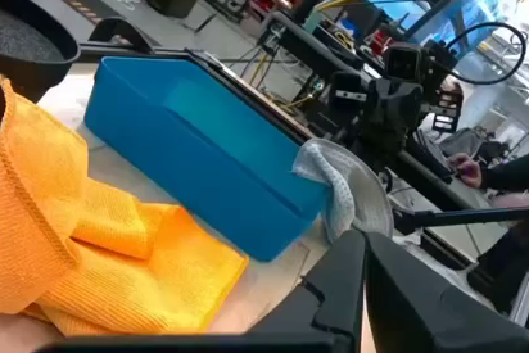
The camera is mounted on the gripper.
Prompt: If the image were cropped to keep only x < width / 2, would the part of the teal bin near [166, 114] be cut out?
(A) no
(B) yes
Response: A

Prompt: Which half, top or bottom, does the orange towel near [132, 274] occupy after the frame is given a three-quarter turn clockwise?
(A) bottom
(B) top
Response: A

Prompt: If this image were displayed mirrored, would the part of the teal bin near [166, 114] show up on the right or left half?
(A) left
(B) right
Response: B

